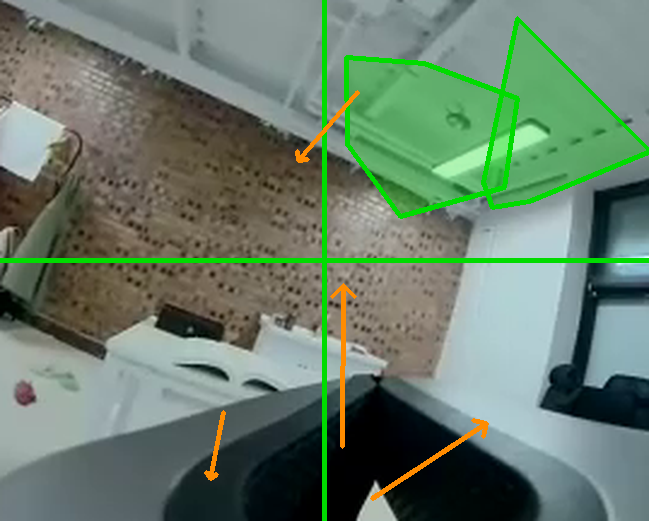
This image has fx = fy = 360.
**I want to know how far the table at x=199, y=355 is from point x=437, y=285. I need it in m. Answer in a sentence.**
The direct distance between the table at x=199, y=355 and point x=437, y=285 works out to 2.98m.

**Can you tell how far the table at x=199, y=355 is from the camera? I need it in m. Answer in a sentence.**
The distance from the camera to the table at x=199, y=355 comes out to 1.03m.

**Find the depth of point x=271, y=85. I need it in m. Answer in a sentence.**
From where the picture was taken, point x=271, y=85 is about 3.24m away.

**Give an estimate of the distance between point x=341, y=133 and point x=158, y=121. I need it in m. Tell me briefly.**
Taking depth into account, point x=341, y=133 and point x=158, y=121 are 1.69m apart.

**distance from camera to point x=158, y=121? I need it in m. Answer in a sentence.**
Relative to the camera, point x=158, y=121 sits at a depth of 2.93m.

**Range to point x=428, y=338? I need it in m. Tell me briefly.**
The distance from the camera to point x=428, y=338 is 3.54m.

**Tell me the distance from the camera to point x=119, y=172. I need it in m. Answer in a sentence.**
Seen from the camera, point x=119, y=172 lies at a depth of 2.84m.

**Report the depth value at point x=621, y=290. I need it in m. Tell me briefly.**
Along the camera's viewing axis, point x=621, y=290 is 2.19m out.

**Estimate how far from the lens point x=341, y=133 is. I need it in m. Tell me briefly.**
Point x=341, y=133 is at a depth of 3.37m.

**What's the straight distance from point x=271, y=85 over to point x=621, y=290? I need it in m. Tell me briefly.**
Going straight from point x=271, y=85 to point x=621, y=290 covers 3.50m.

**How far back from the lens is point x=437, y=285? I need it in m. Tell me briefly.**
The depth of point x=437, y=285 is 3.60m.

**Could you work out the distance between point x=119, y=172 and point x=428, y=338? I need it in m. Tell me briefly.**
From point x=119, y=172 to point x=428, y=338 it is 3.21m.

